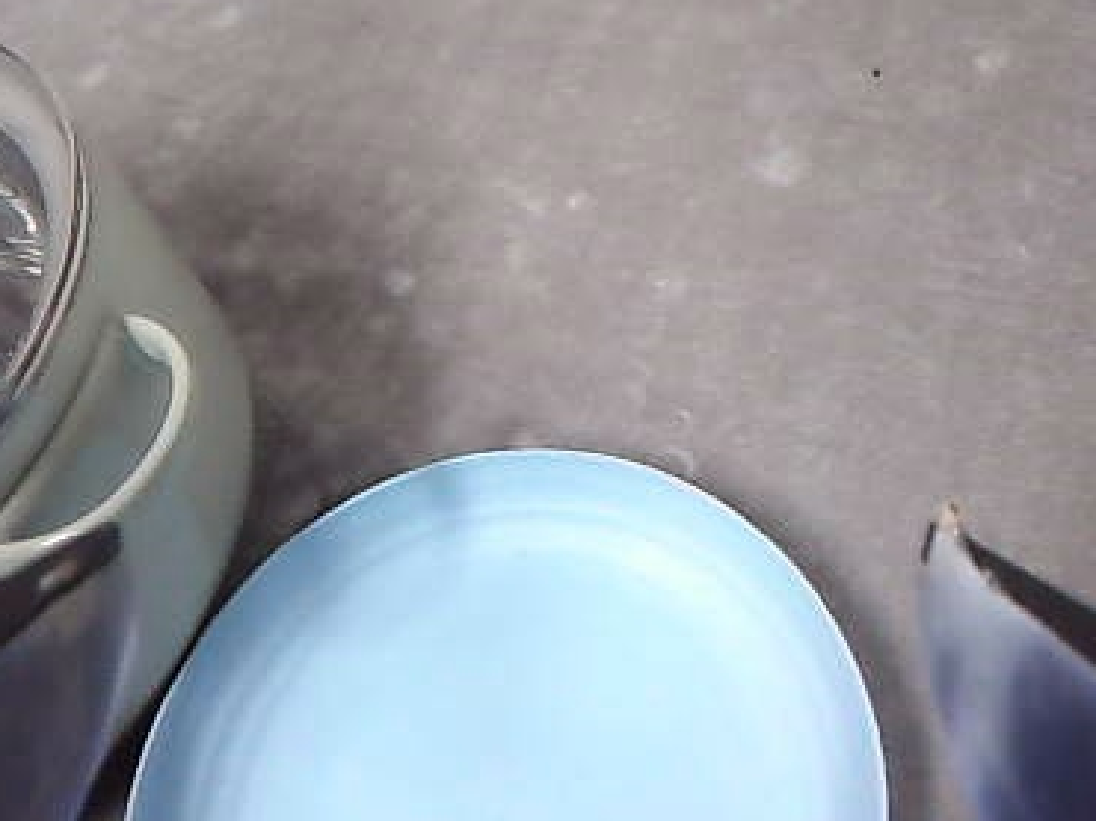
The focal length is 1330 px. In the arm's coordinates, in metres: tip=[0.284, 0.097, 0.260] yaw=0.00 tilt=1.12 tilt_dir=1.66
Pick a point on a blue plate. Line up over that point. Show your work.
Blue plate: at (534, 677)
Going straight down, the gripper lands: below the picture
Offset right in the picture ~ -0.037 m
Offset up in the picture ~ 0.107 m
Picture right, in the arm's axes = (cos(yaw), sin(yaw)) = (cos(0.00), sin(0.00)) = (1.000, 0.000)
Picture up, in the arm's axes = (-sin(yaw), cos(yaw)) = (0.000, 1.000)
Move = offset right * picture right + offset up * picture up = -0.037 * (1.000, 0.000) + 0.107 * (0.000, 1.000) = (-0.037, 0.107) m
Target = tip + move = (0.284, 0.097) + (-0.037, 0.107) = (0.247, 0.204) m
Distance to move = sqrt((-0.037)**2 + 0.107**2) = 0.113 m
Already lined up (within 0.02 m)? 0.113 >= 0.02, so no
